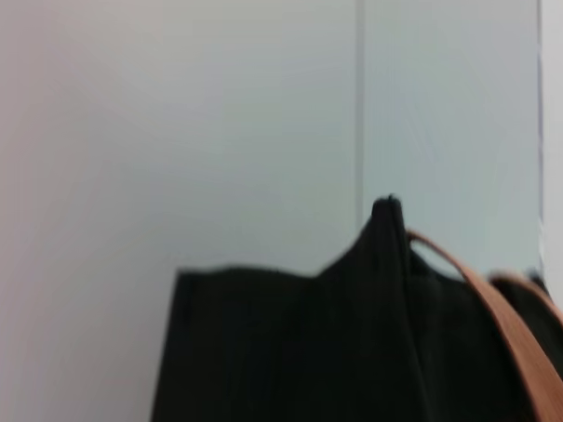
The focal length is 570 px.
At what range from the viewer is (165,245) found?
0.405 meters

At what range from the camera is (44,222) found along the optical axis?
1.165 feet

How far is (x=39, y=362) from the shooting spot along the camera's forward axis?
1.180 feet

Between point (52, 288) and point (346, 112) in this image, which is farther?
point (346, 112)

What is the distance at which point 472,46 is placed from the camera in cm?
66.5

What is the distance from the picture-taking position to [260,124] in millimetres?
456

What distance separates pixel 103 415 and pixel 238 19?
30.3 cm

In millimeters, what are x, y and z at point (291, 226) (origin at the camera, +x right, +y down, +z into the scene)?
(9, 13, 484)

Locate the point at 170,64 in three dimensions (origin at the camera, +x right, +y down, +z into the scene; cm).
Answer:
(-7.8, -10.3, 39.9)

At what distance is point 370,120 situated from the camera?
55.7 cm

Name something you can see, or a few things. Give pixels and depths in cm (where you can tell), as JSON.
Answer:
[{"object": "black food bag", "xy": [290, 357]}, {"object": "strap handle", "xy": [506, 327]}, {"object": "pale panelled wall", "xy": [216, 124], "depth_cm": 42.7}]

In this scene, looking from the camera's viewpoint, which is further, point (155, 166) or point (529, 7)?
point (529, 7)

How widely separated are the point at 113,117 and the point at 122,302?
12.5 centimetres

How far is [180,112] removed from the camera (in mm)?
406

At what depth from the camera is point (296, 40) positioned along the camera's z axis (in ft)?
1.606

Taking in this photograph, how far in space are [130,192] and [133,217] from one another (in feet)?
0.055

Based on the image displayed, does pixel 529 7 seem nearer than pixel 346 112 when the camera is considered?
No

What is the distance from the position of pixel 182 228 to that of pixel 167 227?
1.2 centimetres
